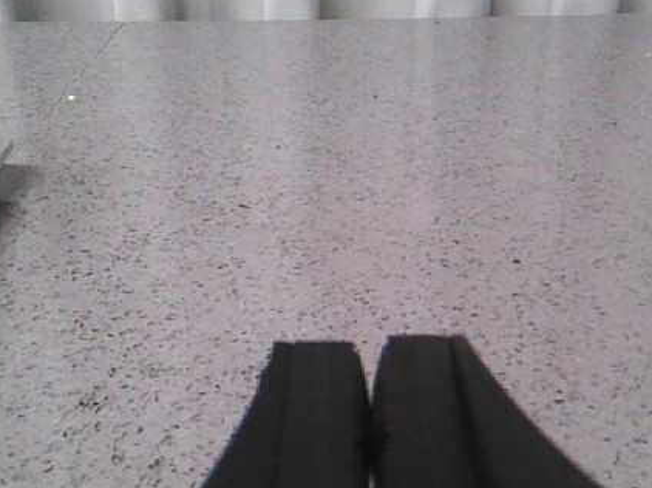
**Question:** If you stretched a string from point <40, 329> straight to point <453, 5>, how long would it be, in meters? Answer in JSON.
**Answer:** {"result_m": 0.522}

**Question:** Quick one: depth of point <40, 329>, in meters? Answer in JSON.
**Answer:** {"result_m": 0.277}

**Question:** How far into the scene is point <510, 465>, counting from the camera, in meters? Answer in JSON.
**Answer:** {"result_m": 0.079}

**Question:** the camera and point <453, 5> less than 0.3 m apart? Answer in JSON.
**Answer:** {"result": false}

